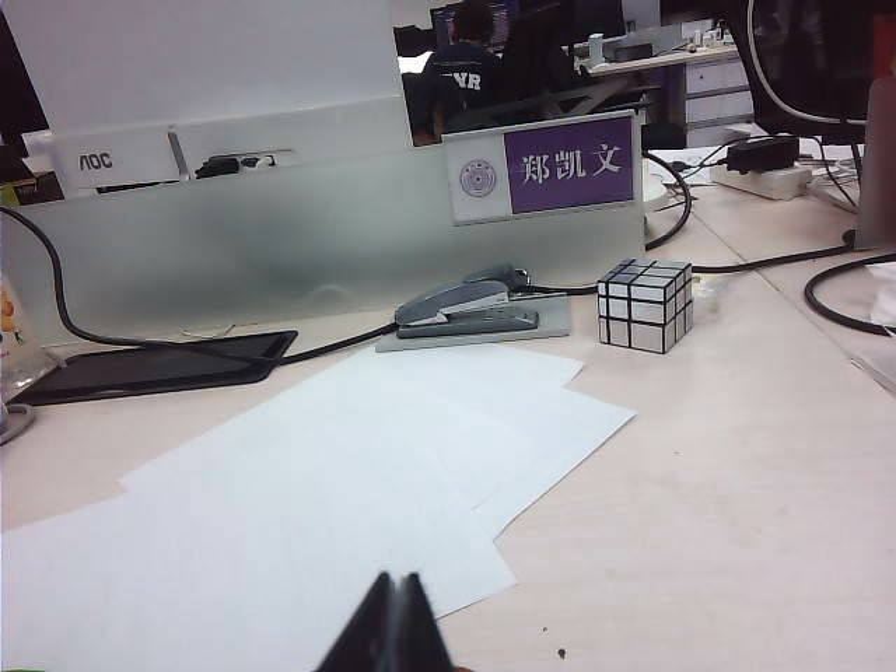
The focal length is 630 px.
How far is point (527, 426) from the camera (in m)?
0.446
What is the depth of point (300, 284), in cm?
70.7
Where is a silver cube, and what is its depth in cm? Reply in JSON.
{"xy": [646, 303], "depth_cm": 50.5}
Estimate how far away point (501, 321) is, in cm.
59.5
